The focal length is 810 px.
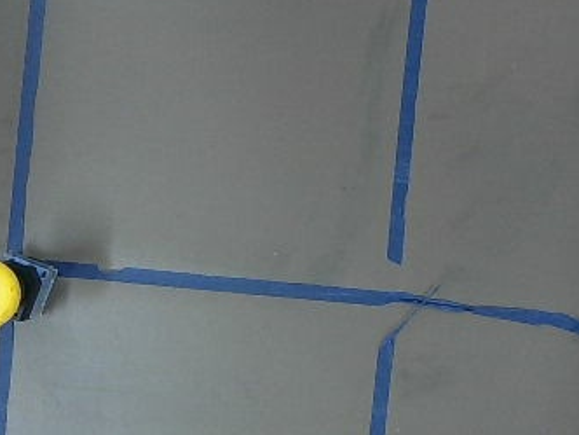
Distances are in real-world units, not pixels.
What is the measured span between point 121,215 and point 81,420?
0.133 m

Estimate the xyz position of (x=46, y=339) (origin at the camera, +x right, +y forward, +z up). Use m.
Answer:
(-0.155, 0.520, -0.078)

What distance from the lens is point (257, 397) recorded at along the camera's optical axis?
515mm

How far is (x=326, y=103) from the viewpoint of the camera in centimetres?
51.9

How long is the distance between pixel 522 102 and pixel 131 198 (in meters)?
0.256

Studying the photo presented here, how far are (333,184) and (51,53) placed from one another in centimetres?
19.7

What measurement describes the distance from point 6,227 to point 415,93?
0.901 feet

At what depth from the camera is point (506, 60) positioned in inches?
20.32

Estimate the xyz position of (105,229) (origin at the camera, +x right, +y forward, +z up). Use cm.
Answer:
(-11.7, 52.2, -0.8)

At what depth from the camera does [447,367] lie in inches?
20.14

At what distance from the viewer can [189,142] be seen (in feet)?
1.710

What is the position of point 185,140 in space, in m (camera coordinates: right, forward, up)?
(-0.066, 0.521, 0.049)

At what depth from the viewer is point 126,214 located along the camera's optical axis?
0.521 m

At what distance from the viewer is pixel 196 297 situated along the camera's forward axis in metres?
0.518

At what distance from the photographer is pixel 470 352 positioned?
511 millimetres

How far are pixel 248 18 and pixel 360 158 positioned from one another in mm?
113

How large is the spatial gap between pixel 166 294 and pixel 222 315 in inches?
1.50

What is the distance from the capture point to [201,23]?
1.715ft
